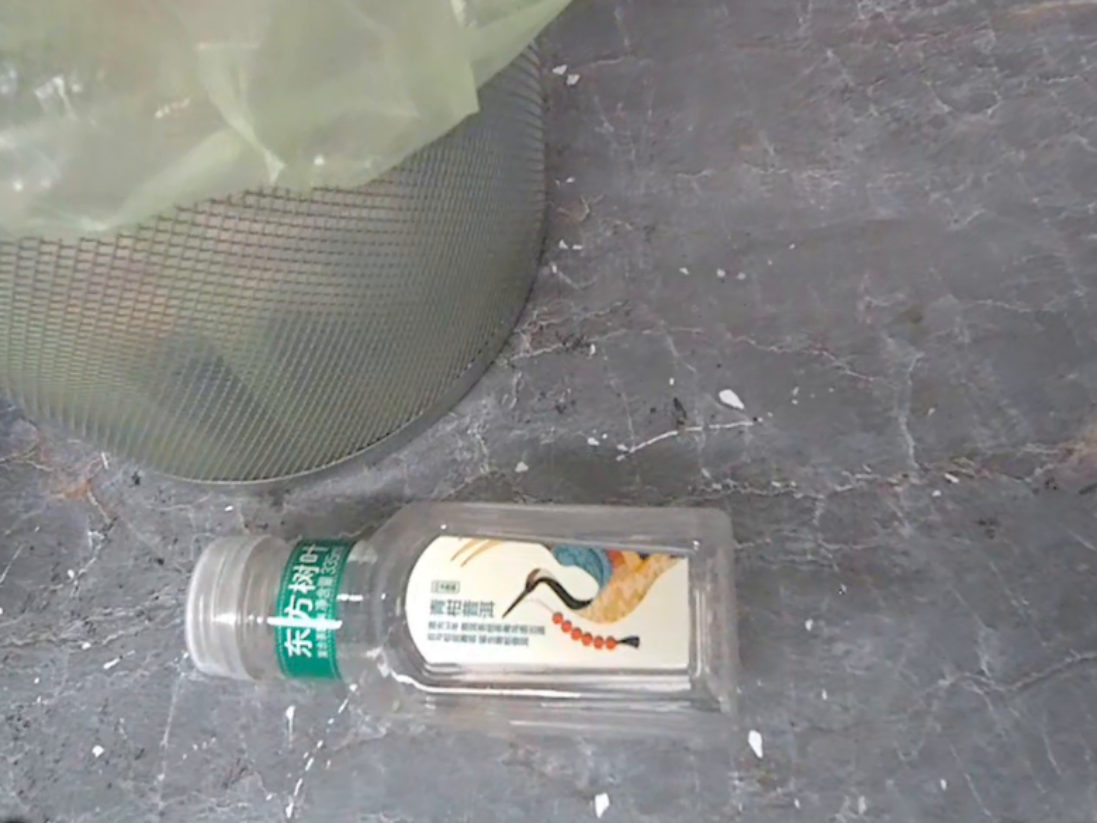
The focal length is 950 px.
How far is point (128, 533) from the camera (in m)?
0.343
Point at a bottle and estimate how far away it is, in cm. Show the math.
Location: (514, 616)
Opposite edges: (186, 610), (734, 622)
Size in pixels = √((734 − 186)² + (622 − 610)²) = 548 px
Real size ≈ 15.9 cm
Distance from the camera = focal length × real size / size in pixels = 950 × 15.9 / 548 = 27.6 cm
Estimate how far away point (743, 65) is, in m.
0.391
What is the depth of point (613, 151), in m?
0.383
